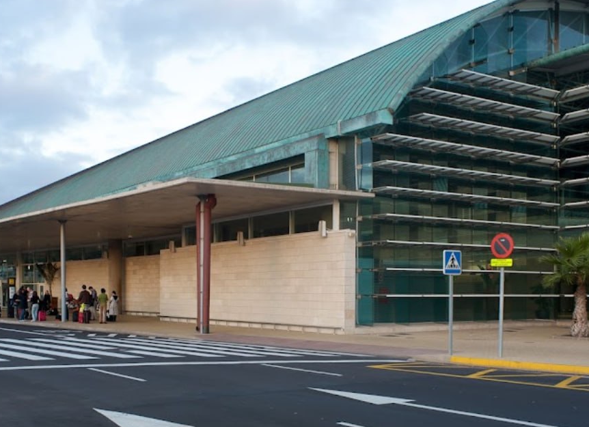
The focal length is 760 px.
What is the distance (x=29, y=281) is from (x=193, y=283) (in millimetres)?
33023

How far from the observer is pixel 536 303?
33.5 metres

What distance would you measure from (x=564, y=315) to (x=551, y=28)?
12.9 m

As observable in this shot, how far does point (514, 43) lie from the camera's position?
108ft

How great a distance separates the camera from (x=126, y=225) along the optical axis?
40335mm

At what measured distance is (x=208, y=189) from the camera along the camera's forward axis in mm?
25957

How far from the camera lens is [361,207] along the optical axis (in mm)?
28588

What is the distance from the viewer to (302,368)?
1640cm

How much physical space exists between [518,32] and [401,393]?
24443 mm

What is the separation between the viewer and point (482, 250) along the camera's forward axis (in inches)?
1238

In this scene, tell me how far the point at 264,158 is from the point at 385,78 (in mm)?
6456

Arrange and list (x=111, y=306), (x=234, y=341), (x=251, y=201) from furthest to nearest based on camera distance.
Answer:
(x=111, y=306) → (x=251, y=201) → (x=234, y=341)

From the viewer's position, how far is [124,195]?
28090 mm

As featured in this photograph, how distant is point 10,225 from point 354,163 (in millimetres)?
21719

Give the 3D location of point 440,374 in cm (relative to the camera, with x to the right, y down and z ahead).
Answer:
(305, 336, 1587)

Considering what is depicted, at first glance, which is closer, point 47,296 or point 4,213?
point 47,296

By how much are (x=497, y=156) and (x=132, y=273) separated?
25612 millimetres

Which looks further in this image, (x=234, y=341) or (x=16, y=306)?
(x=16, y=306)

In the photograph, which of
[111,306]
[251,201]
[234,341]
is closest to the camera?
[234,341]

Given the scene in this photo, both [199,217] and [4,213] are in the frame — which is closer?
[199,217]

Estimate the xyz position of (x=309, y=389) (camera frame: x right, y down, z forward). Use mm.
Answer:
(263, 3014, 12986)

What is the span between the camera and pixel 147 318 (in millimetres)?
44007

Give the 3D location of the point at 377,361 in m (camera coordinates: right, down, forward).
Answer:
(2.00, 3.58, 18.34)
